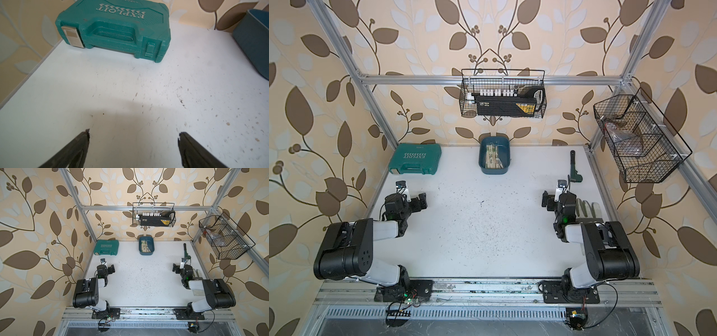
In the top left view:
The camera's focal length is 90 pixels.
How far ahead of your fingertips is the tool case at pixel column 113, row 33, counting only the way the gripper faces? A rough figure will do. around 18 cm
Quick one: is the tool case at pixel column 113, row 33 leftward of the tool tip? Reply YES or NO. YES
